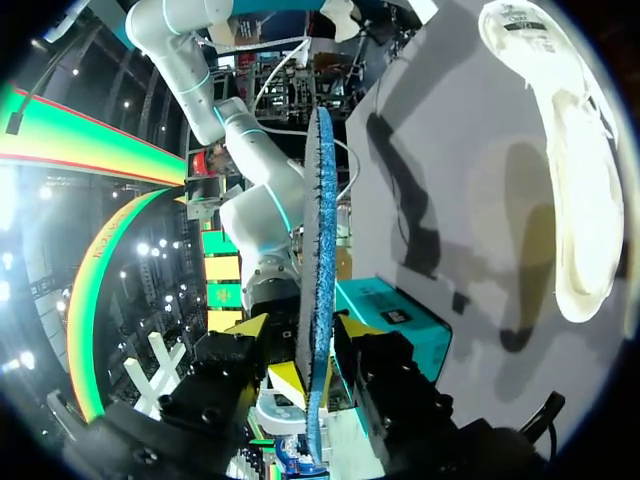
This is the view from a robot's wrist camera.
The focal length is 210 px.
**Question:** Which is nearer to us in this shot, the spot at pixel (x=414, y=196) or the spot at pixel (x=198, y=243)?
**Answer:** The spot at pixel (x=414, y=196).

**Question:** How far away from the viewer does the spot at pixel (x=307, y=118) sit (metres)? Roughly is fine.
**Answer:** 2.2 meters.

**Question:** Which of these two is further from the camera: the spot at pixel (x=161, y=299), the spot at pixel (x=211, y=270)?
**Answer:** The spot at pixel (x=211, y=270).

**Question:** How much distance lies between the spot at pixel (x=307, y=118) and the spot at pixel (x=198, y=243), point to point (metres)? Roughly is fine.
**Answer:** 5.5 meters.

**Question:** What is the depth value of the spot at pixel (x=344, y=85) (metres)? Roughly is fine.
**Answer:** 2.3 meters.

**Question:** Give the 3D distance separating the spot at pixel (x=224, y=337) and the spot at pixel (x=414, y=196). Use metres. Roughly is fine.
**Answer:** 0.5 meters.

